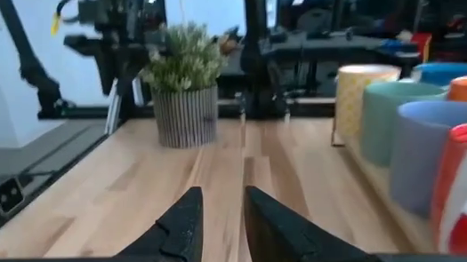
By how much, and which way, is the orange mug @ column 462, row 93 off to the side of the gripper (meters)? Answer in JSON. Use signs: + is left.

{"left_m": -0.287}

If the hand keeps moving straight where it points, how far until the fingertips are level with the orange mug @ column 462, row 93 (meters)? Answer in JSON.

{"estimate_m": 0.229}

